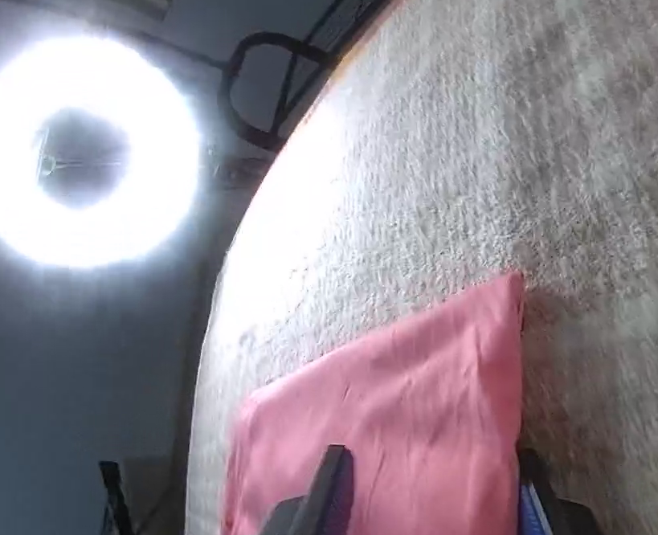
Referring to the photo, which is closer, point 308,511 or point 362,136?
point 308,511

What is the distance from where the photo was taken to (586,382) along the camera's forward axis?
9.9 centimetres

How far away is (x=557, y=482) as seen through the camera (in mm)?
97

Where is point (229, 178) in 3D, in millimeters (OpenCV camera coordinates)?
(-125, -110, 607)

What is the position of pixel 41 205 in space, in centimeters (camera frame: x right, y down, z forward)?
(-34.1, -8.2, 51.7)

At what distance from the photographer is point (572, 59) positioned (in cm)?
13.6

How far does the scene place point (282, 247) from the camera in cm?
35.0

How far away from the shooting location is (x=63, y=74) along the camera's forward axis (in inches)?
17.63

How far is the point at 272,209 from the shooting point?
0.417 meters

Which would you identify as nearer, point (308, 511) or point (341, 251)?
point (308, 511)

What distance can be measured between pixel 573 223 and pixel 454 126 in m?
0.084

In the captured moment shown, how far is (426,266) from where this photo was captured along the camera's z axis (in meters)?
0.175

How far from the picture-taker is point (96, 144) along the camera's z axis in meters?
0.504

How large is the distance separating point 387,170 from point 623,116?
130 mm

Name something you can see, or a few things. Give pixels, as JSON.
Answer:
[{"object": "ring light", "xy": [83, 161]}]

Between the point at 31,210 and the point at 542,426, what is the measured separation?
588 mm

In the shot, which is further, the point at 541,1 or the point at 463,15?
the point at 463,15
